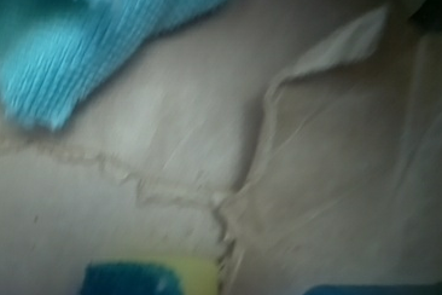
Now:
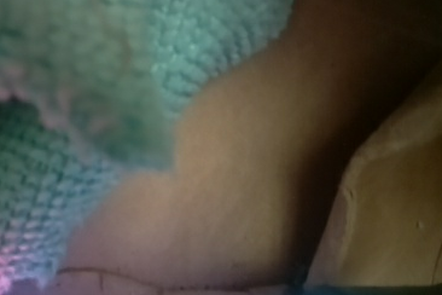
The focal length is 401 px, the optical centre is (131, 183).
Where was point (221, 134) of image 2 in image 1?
[193, 73]
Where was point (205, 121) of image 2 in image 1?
[182, 62]
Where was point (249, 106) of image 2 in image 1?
[215, 56]
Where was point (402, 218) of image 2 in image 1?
[347, 158]
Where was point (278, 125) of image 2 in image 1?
[238, 72]
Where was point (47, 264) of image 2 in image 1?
[58, 110]
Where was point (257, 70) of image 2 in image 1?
[223, 32]
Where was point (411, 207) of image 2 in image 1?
[355, 151]
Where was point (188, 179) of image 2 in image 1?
[167, 100]
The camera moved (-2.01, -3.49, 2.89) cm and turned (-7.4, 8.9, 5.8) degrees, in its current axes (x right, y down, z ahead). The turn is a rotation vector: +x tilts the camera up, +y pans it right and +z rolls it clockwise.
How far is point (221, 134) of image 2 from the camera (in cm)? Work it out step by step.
In image 1: (193, 73)
Lens distortion: small
With the camera's turn undone = (193, 73) rotated by (7.4, -8.9, -5.8) degrees = (117, 14)
Disparity in y = 14 - 134 = -120 px
Pixels from centre = 14 - 183 = -169 px
Depth = (focal length × move down - pixels from centre × move ahead) / disparity = (401 × (-3.49) - (-169) × 2.89) / (-120) = (-1399.49 - (-488.41)) / (-120) = -911.08 / (-120) = 7.6 cm
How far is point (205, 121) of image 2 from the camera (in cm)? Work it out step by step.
In image 1: (182, 62)
Lens distortion: small
With the camera's turn undone = (182, 62) rotated by (7.4, -8.9, -5.8) degrees = (105, 2)
Disparity in y = 2 - 121 = -119 px
Pixels from centre = 2 - 183 = -181 px
Depth = (focal length × move down - pixels from centre × move ahead) / disparity = (401 × (-3.49) - (-181) × 2.89) / (-119) = (-1399.49 - (-523.09)) / (-119) = -876.4 / (-119) = 7.4 cm
